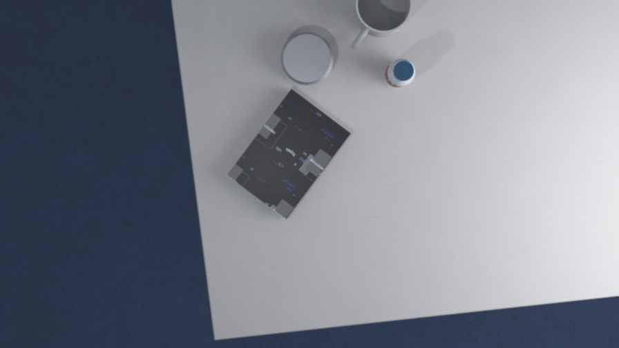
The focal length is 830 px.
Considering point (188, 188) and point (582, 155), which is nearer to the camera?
point (582, 155)

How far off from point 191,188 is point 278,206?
783 millimetres

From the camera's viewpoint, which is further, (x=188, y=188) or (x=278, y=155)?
(x=188, y=188)

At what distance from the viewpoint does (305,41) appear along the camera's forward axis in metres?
1.342

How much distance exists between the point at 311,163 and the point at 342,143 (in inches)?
2.38

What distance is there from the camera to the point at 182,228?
6.972 feet

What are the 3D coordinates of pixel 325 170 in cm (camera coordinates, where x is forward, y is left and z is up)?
(139.1, -2.7, 0.6)

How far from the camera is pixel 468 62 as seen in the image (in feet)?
4.504

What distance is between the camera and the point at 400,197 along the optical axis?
54.78 inches

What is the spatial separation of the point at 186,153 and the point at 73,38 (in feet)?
1.324

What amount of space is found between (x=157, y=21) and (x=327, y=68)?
0.876 meters

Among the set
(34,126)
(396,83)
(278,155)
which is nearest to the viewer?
(396,83)

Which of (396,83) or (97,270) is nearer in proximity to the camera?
(396,83)

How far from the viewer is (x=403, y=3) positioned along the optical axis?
136.4 centimetres

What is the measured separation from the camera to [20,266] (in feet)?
7.028

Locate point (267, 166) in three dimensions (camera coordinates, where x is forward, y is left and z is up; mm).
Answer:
(1371, 69, 12)

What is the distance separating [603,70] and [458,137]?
260 mm

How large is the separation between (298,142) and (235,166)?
0.360ft

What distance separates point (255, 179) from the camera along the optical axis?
4.504 ft

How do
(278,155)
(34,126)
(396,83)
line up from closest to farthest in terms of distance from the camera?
(396,83) → (278,155) → (34,126)

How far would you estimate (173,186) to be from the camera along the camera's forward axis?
211.8cm

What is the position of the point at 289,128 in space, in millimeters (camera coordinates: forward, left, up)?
(1365, 32, 74)

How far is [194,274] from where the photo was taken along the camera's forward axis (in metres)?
2.133
